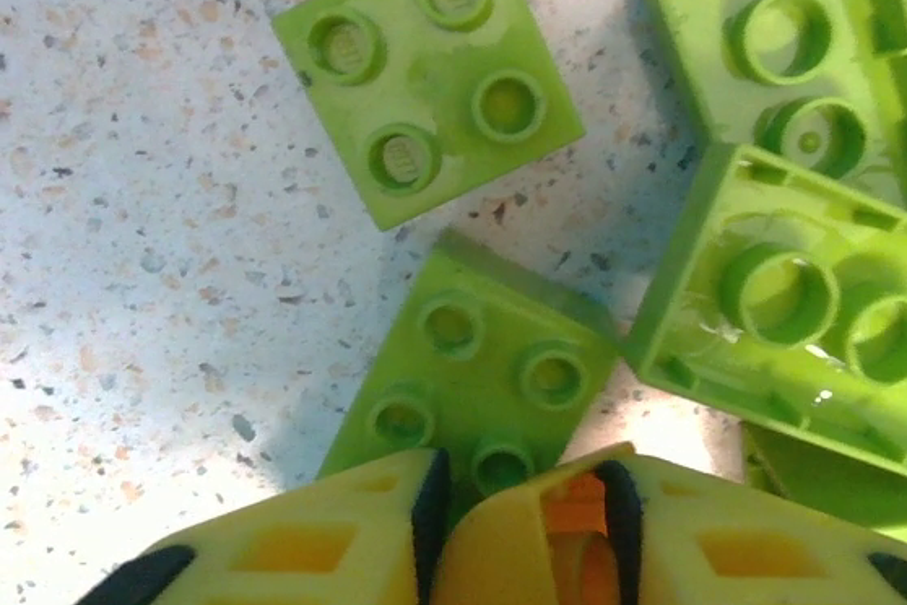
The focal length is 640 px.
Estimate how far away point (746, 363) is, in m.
0.085
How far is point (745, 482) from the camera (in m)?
0.116
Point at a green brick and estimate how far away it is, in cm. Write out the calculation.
Location: (493, 361)
Edge pixels: (380, 349), (564, 443)
Apparent size = sqrt((564 - 380)**2 + (443 - 349)**2) = 207 px
True size ~ 3.1 cm
Depth = focal length * true size / apparent size = 640 * 3.1 / 207 = 9.6 cm
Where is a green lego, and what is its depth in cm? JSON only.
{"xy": [789, 28], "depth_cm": 9.0}
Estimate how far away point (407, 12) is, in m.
0.082
